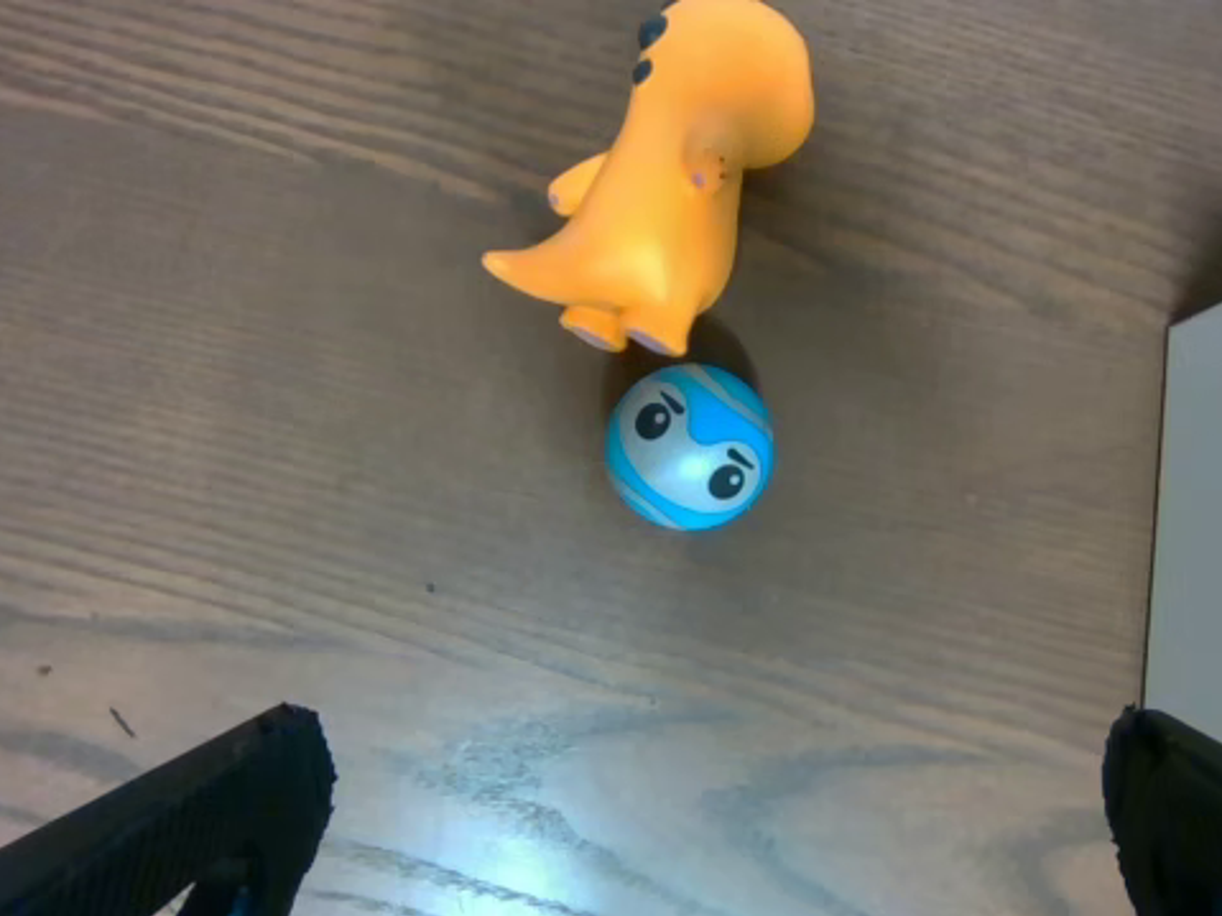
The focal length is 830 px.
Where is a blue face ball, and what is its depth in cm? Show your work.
Location: (687, 437)
Edges: (605, 447), (771, 447)
Apparent size = 771 − 605 = 166 px
True size ≈ 5.5 cm
Distance from the camera = focal length × true size / apparent size = 830 × 5.5 / 166 = 27.5 cm
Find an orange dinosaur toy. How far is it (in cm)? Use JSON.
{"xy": [631, 266], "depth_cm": 27.6}
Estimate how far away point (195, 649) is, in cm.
30.1
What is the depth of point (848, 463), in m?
0.332
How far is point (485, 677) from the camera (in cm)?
30.9
